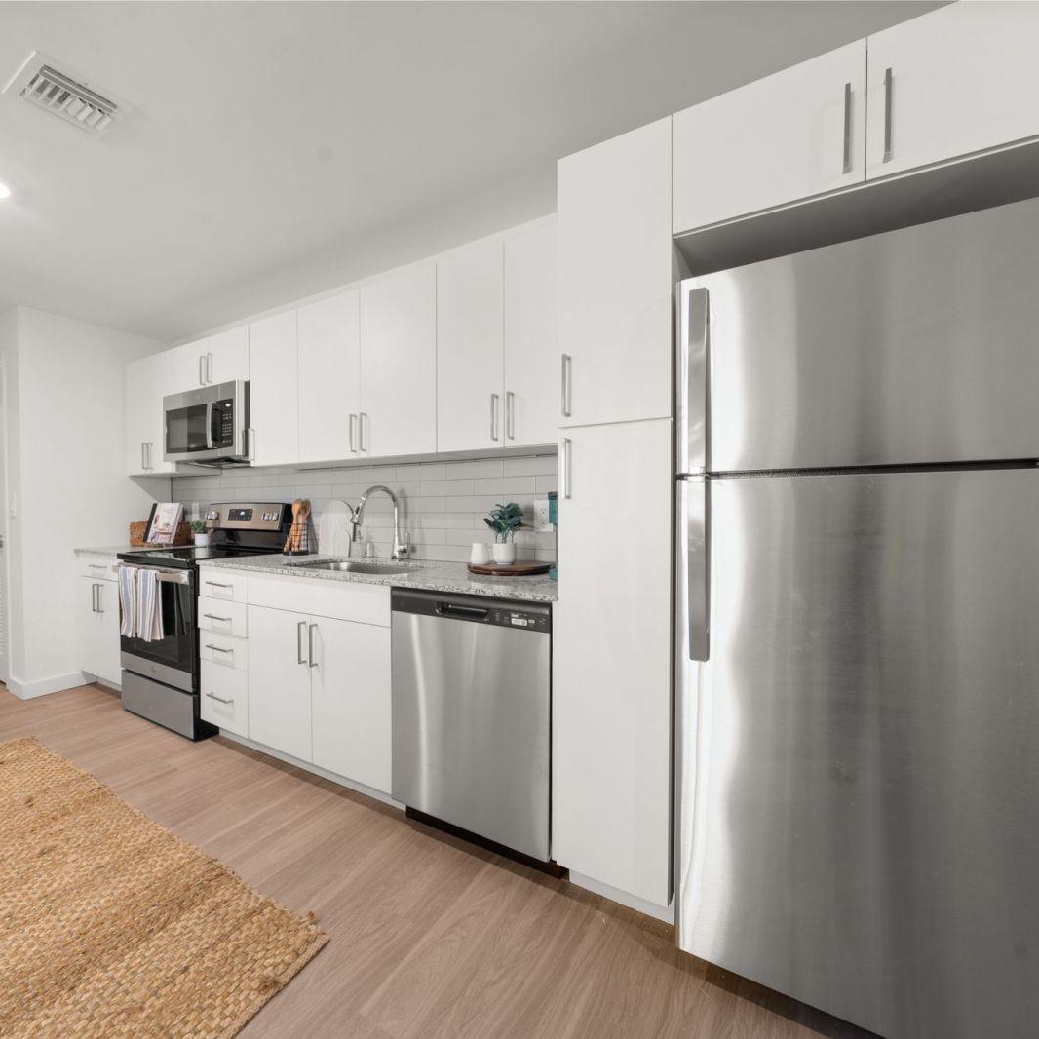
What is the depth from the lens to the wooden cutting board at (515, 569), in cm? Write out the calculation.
Opposite edges: (467, 570), (553, 567)
Real span across the view ≈ 33.4 cm
Apparent span = sqrt((553 - 467)^2 + (570 - 567)^2) = 86 px
Focal length ≈ 580 px
Depth = focal length * real span / apparent span = 580 * 33.4 / 86 = 225.3 cm
